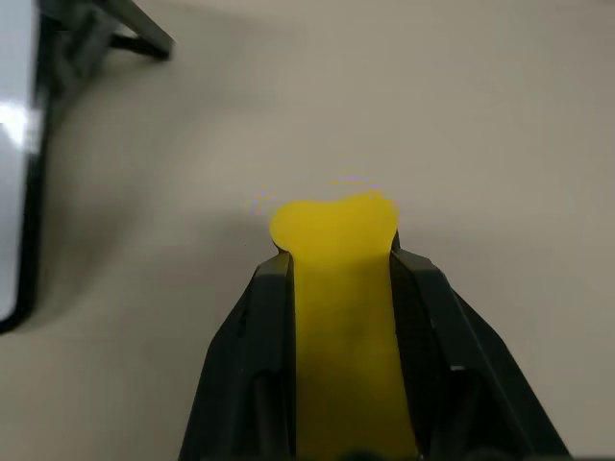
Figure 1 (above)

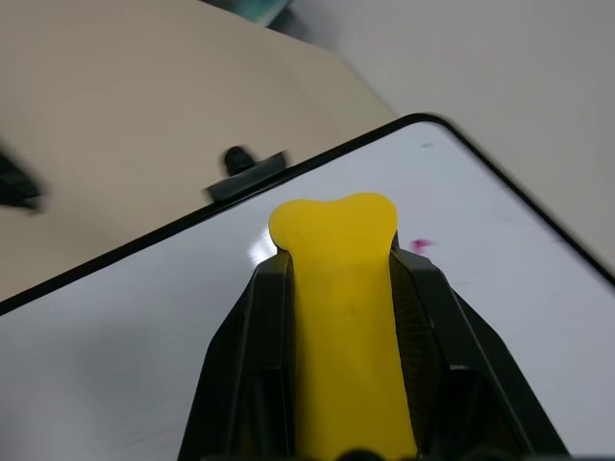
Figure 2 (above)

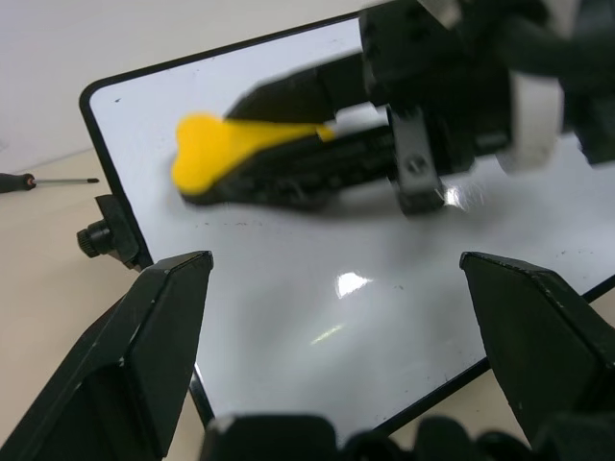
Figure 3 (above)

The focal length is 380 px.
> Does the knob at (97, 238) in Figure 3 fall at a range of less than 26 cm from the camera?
yes
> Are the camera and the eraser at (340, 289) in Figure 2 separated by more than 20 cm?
no
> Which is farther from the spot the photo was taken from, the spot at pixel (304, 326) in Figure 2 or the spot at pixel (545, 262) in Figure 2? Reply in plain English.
the spot at pixel (545, 262) in Figure 2
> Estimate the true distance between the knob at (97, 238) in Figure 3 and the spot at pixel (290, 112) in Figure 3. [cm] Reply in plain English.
roughly 8.8 cm
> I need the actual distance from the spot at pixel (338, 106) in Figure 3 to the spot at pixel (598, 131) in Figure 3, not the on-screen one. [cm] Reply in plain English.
Just about 8.6 cm.
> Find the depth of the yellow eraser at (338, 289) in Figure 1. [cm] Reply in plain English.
That's 9.0 cm.
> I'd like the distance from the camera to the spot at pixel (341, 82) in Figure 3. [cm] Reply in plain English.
Approximately 14.6 cm.
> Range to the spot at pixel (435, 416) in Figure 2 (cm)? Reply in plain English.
Looks like 6.7 cm.
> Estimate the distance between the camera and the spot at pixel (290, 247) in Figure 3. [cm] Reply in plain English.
About 16.0 cm from the camera.
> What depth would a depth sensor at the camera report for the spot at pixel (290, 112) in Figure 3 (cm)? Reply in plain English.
About 15.3 cm.
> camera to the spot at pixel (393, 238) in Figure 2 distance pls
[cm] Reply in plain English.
That's 10.5 cm.
